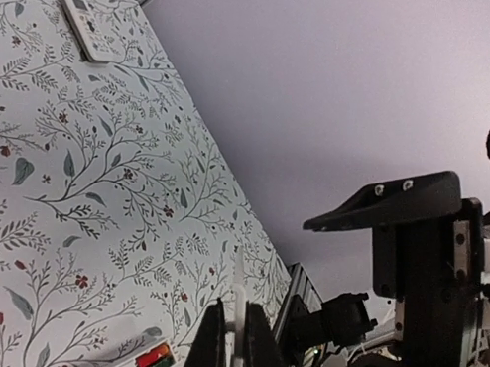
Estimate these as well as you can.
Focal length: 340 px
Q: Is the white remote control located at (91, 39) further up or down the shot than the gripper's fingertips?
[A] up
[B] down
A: [A]
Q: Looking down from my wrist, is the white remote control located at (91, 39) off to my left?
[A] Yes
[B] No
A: [A]
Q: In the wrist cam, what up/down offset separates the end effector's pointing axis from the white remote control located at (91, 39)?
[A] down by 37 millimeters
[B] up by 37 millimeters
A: [B]
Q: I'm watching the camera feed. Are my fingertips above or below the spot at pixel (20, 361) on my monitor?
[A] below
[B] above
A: [B]
